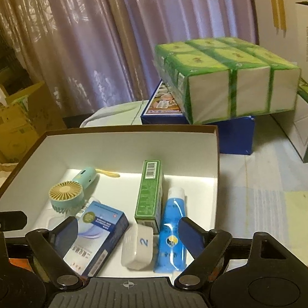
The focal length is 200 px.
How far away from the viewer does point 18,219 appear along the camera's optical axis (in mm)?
158

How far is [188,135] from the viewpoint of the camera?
32.2cm

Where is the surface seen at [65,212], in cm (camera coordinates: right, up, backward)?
(-15.1, -10.0, -32.2)

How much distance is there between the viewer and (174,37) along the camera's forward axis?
1.175m

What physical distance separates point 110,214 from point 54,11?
1.444 meters

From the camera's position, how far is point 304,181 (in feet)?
1.060

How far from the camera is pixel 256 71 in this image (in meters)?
0.298

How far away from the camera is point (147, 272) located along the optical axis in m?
0.262

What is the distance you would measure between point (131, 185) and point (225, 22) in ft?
3.894

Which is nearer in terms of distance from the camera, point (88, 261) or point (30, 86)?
point (88, 261)

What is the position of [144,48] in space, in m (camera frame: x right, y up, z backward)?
(-0.043, 0.693, -1.226)

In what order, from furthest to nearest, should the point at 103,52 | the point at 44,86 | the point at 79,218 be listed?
the point at 103,52, the point at 44,86, the point at 79,218

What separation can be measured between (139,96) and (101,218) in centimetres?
124.0

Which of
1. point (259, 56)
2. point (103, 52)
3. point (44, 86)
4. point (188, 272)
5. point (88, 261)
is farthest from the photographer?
point (103, 52)

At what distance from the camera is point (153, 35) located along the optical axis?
117.2cm

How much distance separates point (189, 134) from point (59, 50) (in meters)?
1.398

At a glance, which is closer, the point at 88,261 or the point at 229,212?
the point at 88,261

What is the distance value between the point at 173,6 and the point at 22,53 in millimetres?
1190

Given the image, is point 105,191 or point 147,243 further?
point 105,191

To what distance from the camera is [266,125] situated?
46.5 cm

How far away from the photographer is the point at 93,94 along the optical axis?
59.71 inches

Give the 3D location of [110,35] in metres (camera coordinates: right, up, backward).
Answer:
(-0.263, 0.798, -1.191)

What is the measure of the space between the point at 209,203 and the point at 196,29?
1161 mm
